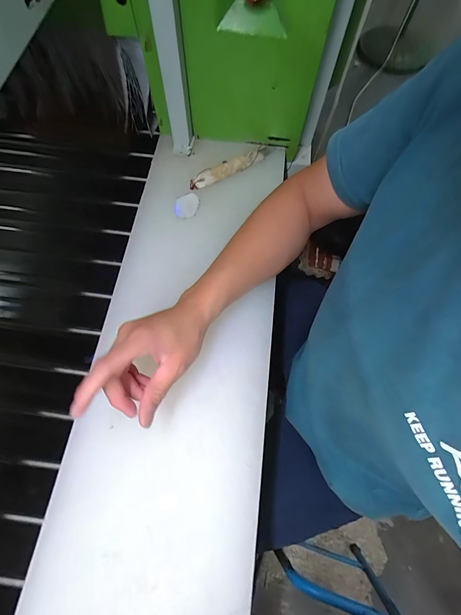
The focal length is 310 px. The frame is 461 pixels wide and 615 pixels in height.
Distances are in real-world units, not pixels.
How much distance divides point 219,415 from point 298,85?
0.52 meters

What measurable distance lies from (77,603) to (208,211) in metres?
0.53

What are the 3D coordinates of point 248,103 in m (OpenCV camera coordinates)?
(0.029, -0.326, 0.490)

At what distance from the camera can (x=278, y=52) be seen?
44.3 centimetres

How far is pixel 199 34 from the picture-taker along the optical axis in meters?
0.46

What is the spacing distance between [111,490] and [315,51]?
658 mm

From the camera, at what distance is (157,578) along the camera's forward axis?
336 millimetres

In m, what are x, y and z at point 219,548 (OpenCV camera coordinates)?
(-0.012, 0.272, 0.346)

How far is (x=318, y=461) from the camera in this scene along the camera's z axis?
471 mm

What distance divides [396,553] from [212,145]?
126.2 cm

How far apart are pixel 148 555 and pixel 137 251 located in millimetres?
397

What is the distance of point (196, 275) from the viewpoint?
0.55 m

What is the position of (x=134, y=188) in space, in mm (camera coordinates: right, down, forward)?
(-193, -240, 618)

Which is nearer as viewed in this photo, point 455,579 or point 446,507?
point 446,507

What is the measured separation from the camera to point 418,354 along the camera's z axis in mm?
241

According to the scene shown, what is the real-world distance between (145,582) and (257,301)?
359 millimetres

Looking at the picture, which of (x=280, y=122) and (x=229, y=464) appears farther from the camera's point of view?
(x=280, y=122)

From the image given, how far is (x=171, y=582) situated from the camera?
0.34 meters

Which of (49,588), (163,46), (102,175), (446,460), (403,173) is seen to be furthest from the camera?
(102,175)

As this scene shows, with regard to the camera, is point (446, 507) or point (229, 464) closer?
point (446, 507)

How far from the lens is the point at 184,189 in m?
0.55

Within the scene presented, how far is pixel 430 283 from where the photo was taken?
0.758 ft

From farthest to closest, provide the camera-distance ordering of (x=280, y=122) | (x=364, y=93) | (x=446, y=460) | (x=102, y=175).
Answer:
(x=364, y=93), (x=102, y=175), (x=280, y=122), (x=446, y=460)
